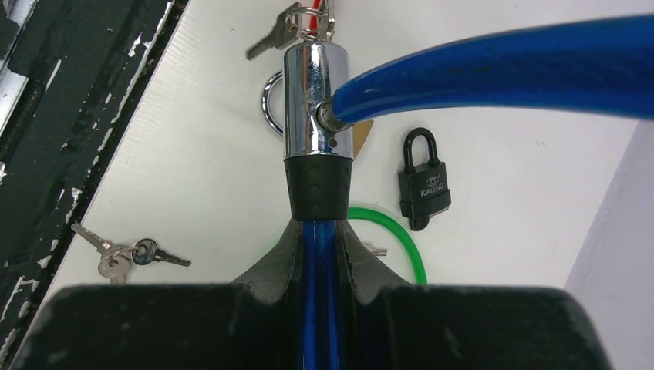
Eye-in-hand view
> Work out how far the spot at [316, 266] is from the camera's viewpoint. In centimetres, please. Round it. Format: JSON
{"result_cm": 11}
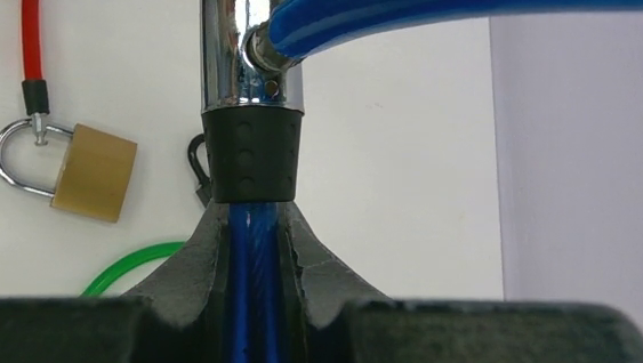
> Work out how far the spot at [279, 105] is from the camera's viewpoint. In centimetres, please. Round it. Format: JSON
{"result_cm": 11}
